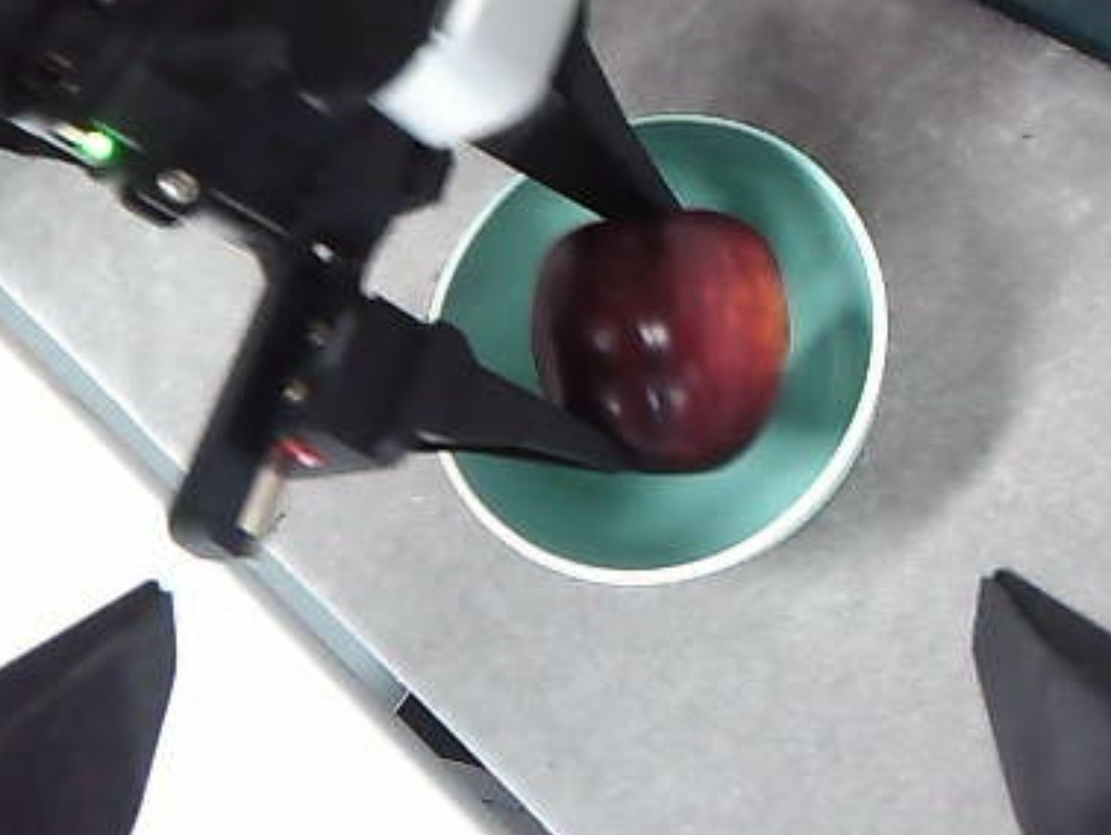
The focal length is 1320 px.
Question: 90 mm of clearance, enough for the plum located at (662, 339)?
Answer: Yes

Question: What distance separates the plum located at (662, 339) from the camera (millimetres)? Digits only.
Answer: 280

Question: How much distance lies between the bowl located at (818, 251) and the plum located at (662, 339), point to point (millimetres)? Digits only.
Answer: 71

